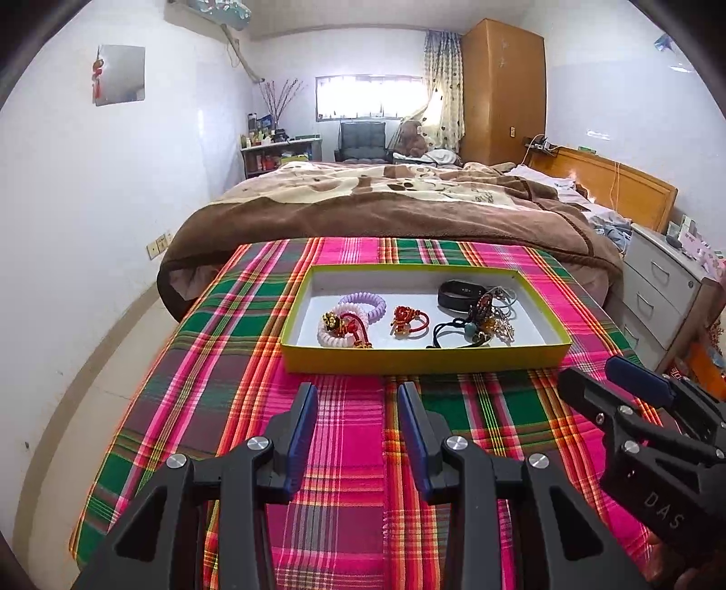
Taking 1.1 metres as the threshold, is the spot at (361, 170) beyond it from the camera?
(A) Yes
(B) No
(A) Yes
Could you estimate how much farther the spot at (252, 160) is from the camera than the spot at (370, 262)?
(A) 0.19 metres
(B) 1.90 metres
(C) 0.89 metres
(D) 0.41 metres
(B) 1.90 metres
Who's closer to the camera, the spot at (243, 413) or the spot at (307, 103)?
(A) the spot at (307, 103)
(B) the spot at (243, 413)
(B) the spot at (243, 413)
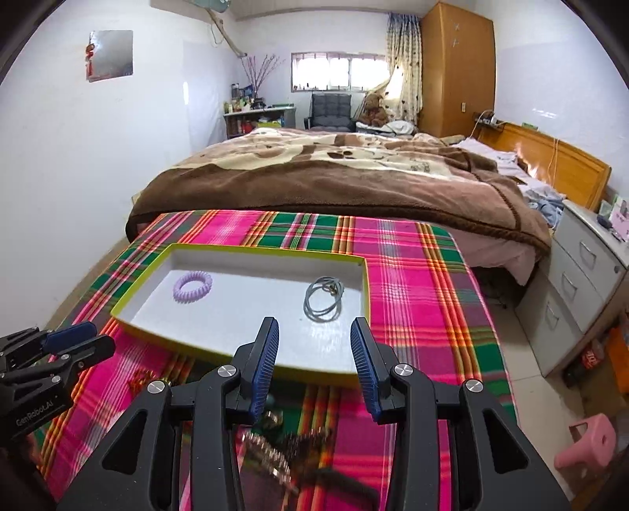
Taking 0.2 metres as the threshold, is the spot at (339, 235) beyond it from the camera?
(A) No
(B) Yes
(B) Yes
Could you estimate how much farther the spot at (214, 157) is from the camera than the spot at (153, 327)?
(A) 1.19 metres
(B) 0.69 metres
(B) 0.69 metres
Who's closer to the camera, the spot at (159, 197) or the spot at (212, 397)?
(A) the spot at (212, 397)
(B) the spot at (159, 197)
(A) the spot at (212, 397)
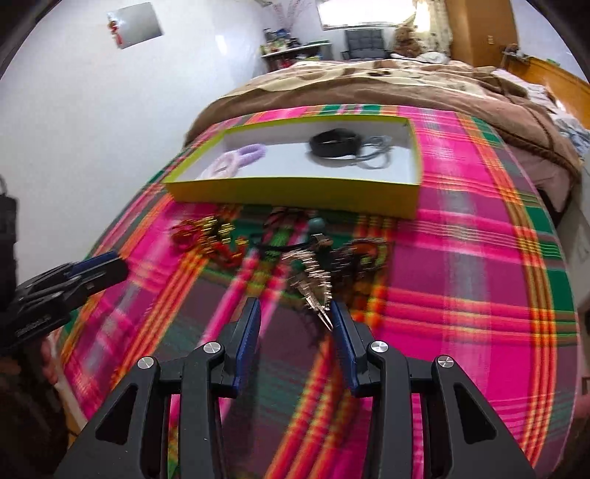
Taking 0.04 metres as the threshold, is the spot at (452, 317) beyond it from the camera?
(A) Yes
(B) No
(A) Yes
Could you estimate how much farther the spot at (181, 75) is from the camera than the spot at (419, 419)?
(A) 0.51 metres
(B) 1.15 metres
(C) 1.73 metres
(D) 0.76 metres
(B) 1.15 metres
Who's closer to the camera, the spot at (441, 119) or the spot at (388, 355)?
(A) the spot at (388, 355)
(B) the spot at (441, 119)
(A) the spot at (388, 355)
